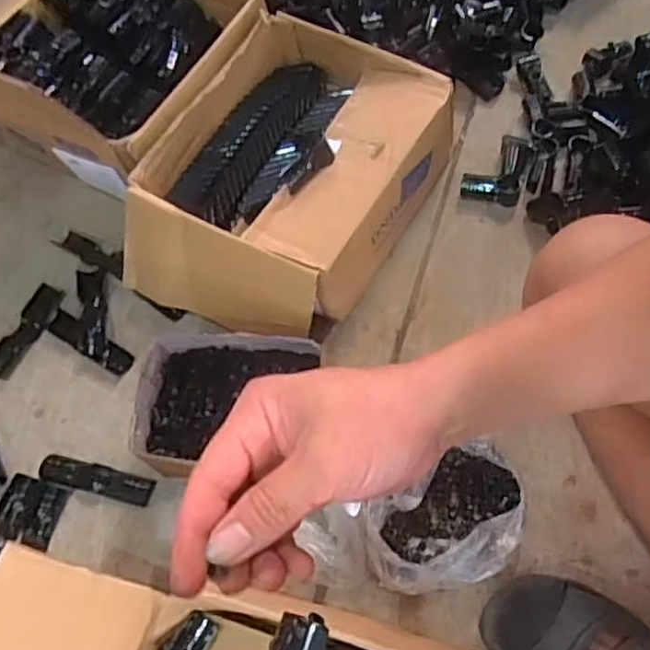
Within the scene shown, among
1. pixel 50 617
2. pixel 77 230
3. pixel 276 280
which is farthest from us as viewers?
pixel 77 230

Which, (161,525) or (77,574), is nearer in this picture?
(77,574)

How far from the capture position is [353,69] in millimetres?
922

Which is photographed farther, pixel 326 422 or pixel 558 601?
pixel 558 601

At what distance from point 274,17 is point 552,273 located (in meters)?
0.614

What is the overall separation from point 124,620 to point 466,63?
806mm

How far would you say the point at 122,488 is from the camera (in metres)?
0.819

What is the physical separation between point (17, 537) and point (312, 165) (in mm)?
530

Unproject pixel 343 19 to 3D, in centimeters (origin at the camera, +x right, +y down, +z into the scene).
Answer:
(3.4, -44.3, 99.4)

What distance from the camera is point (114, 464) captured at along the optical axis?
2.714ft

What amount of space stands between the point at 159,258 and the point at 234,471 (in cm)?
55.6

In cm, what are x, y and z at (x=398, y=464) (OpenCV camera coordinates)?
(3.6, 6.5, 32.1)

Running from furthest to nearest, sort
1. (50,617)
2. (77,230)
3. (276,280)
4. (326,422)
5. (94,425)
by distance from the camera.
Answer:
1. (77,230)
2. (94,425)
3. (276,280)
4. (50,617)
5. (326,422)

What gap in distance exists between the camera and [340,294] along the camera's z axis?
0.805 meters

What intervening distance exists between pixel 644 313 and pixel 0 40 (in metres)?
0.956

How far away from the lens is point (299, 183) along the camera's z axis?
32.68 inches

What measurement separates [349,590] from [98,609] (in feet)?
0.764

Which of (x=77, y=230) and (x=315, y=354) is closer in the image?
(x=315, y=354)

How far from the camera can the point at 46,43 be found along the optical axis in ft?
3.132

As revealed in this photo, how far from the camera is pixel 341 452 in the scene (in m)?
0.312

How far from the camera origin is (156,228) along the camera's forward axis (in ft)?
2.730

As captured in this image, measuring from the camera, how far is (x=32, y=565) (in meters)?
0.623

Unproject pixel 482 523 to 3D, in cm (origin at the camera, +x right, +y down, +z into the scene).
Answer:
(17.0, 20.9, 70.9)
